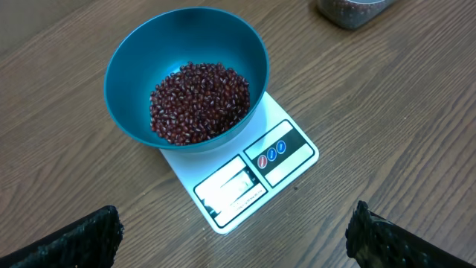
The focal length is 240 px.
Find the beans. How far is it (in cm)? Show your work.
Pixel: (199, 100)
Endpoints: (151, 104), (249, 104)
Size in the image = 249 - 151 = 98 px
Real size: about 11.9 cm
Depth = focal length * real size / size in the image = 240 * 11.9 / 98 = 29.1 cm
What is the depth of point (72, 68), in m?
0.39
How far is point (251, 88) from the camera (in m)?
0.28
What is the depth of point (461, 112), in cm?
30.7
